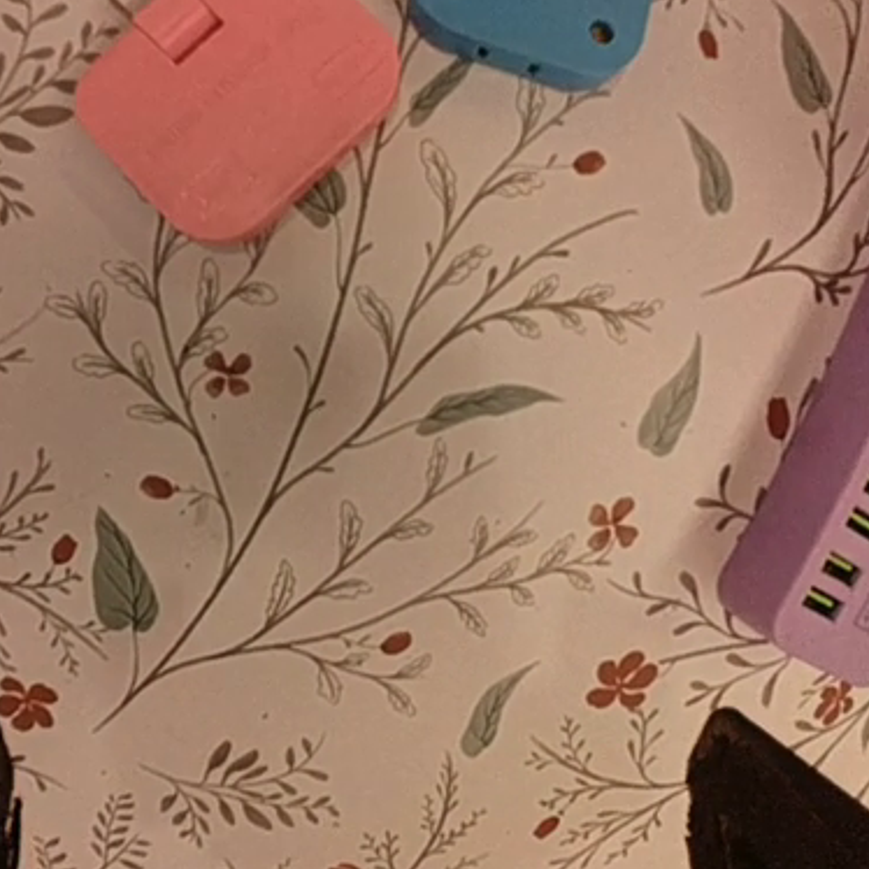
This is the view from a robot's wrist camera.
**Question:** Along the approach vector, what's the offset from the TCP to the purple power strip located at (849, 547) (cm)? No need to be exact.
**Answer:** 7 cm

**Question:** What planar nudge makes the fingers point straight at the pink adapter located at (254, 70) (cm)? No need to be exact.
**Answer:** 2 cm left, then 7 cm up

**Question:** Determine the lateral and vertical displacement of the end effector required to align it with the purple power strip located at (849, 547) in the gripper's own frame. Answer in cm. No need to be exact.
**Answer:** 12 cm right, then 2 cm down

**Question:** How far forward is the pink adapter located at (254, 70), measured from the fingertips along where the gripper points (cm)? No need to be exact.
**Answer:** 11 cm

